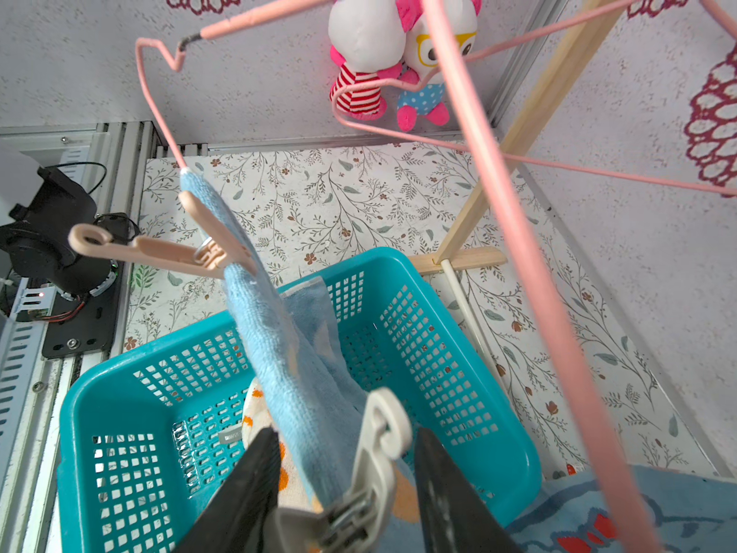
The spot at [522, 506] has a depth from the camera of 27 centimeters.
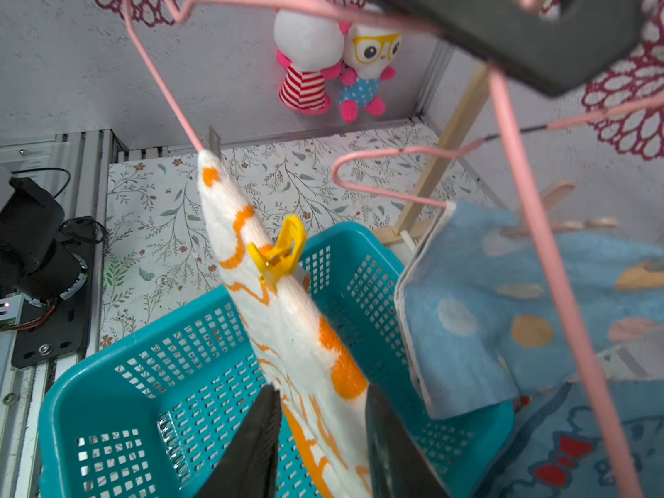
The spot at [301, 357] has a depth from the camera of 14 centimeters.
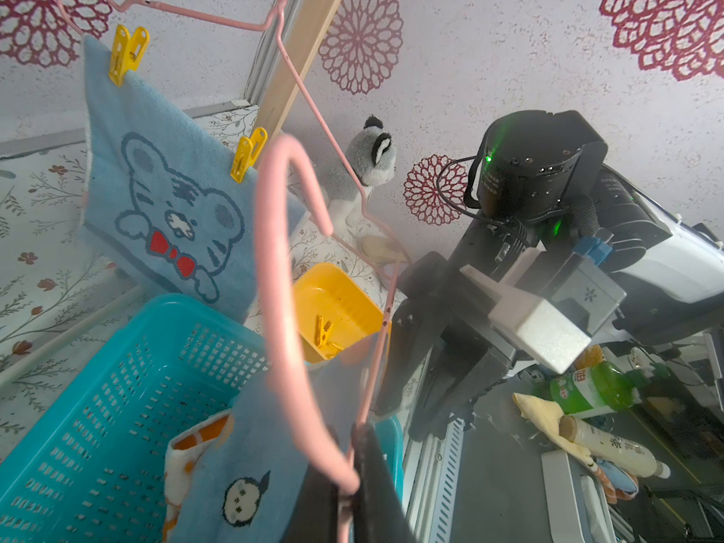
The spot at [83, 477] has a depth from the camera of 29 centimeters.
